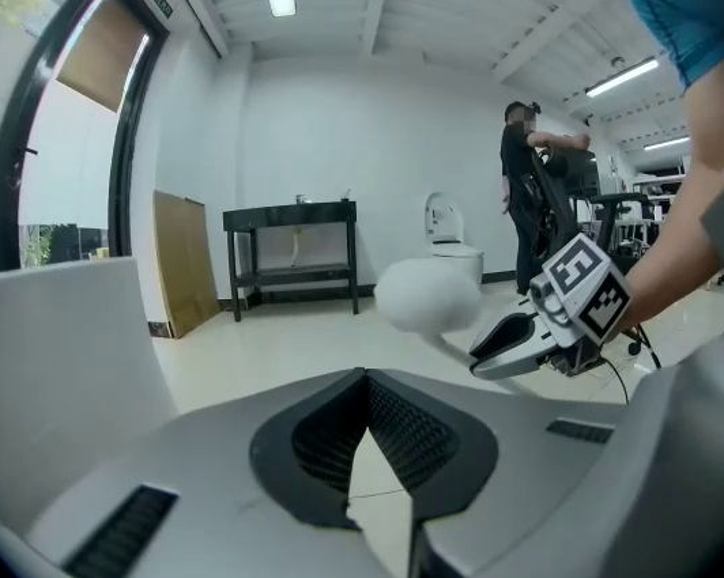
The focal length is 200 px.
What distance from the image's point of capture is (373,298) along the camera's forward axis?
79.45 inches

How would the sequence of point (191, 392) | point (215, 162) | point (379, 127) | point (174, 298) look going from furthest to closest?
point (379, 127)
point (215, 162)
point (174, 298)
point (191, 392)

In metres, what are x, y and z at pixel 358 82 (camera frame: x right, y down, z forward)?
(-0.038, -2.156, 1.531)

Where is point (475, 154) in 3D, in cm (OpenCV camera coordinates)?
(129.9, -149.8, 185.1)

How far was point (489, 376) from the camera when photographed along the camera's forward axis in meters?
0.214

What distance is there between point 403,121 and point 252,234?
1922 millimetres

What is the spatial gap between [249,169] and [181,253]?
1.018 meters

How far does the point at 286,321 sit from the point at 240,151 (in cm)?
165.6

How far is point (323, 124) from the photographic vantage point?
1616mm

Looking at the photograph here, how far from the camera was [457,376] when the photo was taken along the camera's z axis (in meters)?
0.795

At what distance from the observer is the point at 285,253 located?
73.73 inches

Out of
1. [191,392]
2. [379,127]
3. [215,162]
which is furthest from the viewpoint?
[379,127]

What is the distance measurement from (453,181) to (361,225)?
1.121 metres

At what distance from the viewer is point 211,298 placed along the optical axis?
5.281 feet

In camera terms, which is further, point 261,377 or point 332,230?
point 332,230

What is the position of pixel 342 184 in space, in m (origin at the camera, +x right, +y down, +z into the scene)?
(-0.189, -0.990, 1.784)

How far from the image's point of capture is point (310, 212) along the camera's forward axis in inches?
53.64

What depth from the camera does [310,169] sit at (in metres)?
1.714

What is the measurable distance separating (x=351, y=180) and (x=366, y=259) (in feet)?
2.564

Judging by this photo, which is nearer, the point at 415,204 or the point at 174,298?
the point at 174,298

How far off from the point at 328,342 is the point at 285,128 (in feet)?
6.516

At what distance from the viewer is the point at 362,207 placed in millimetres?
1858
